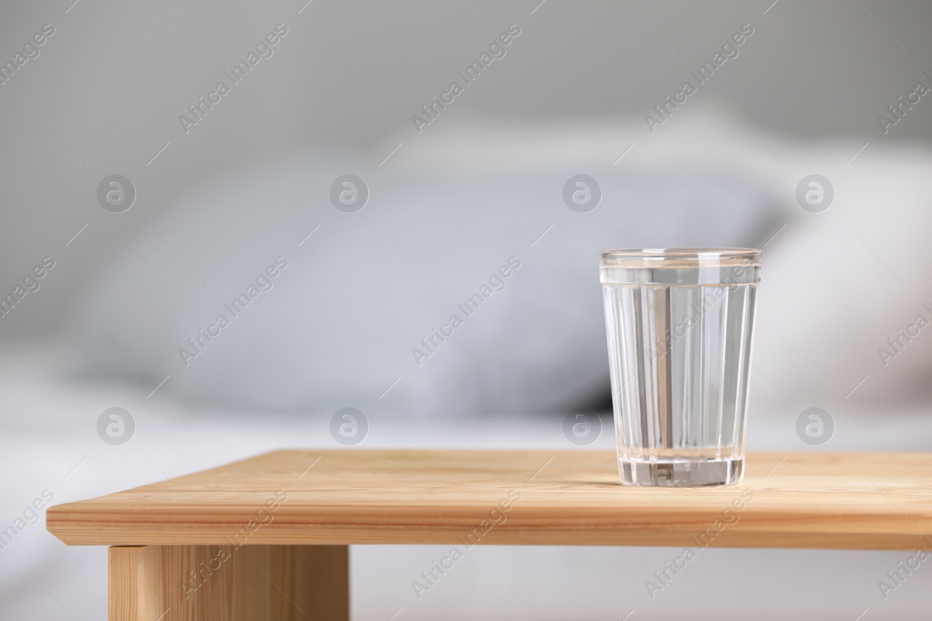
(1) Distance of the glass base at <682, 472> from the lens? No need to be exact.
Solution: 551 mm
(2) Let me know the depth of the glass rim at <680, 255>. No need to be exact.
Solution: 548 mm
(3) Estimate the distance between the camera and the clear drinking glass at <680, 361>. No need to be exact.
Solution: 551 mm
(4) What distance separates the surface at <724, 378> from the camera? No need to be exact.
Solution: 554 mm
